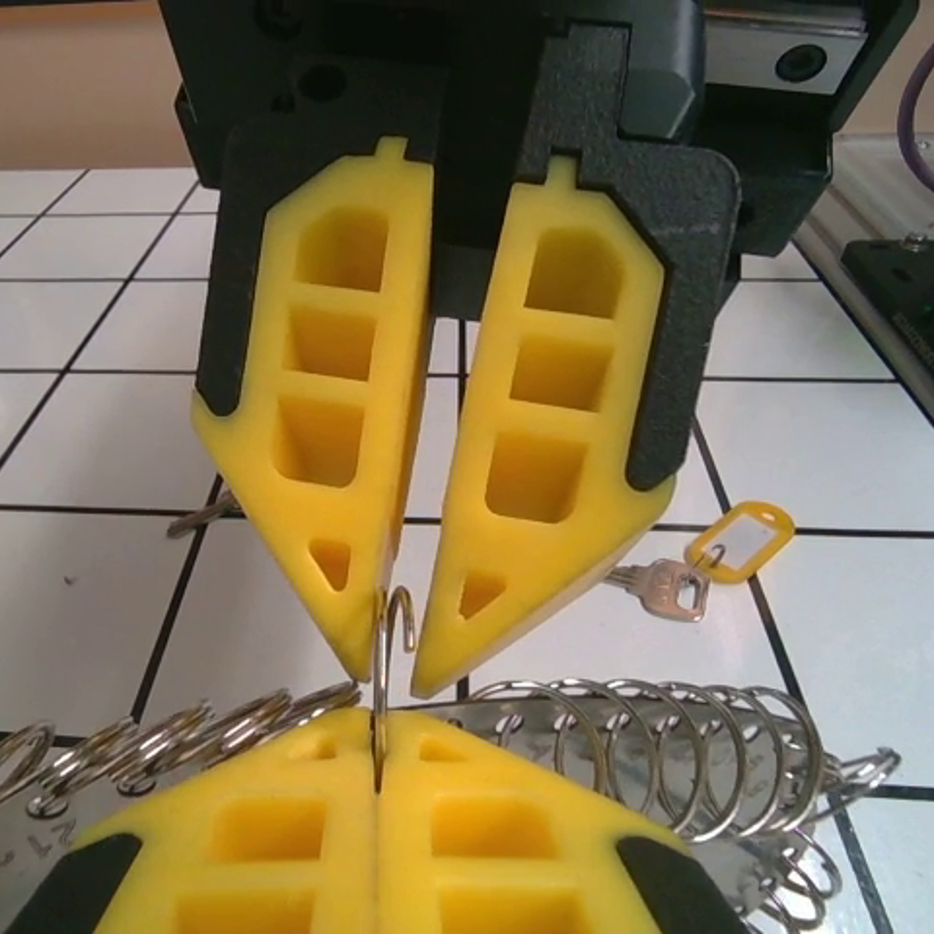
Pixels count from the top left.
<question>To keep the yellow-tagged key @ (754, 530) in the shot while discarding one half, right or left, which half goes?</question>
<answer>Left.</answer>
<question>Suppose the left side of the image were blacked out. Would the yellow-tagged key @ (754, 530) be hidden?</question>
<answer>No.</answer>
